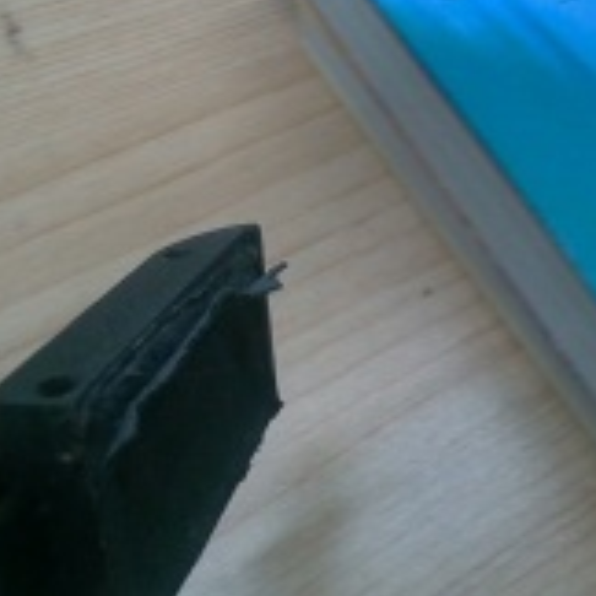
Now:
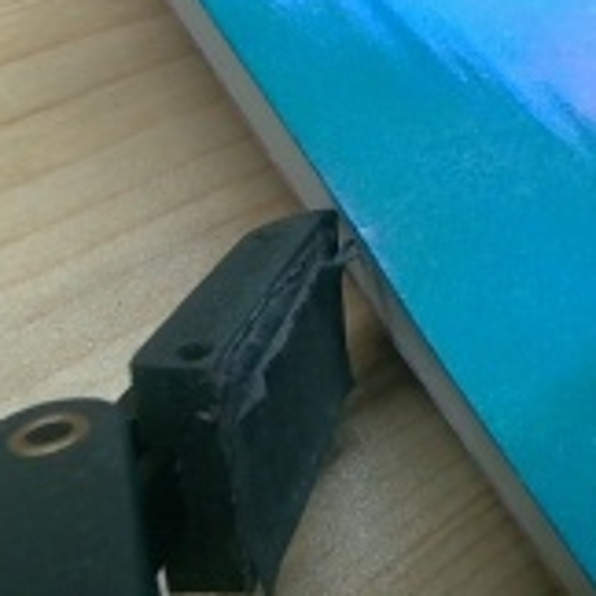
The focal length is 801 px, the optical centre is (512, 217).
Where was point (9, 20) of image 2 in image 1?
[166, 99]
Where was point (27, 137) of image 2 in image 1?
[175, 196]
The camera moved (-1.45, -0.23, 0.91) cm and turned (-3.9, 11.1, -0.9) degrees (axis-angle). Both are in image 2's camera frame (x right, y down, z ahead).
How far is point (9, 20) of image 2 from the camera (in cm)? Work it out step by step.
Match in image 1: (166, 99)
Lens distortion: too large to triangulate
Estimated depth ≈ 13.5 cm
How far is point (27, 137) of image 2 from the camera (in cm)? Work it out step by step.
Match in image 1: (175, 196)
Lens distortion: small
Corrected for the turn = (175, 196) rotated by (3.9, -11.1, 0.9) degrees = (-28, 128)
Disparity in x = -28 − 27 = -55 px
Pixels from centre = -28 − 512 = -540 px
Depth = (focal length × move right − pixels from centre × move ahead) ÷ disparity = (801 × (-1.45) − (-540) × 0.91) ÷ (-55) = (-1161.45 − (-491.4)) ÷ (-55) = -670.05 ÷ (-55) = 12.2 cm
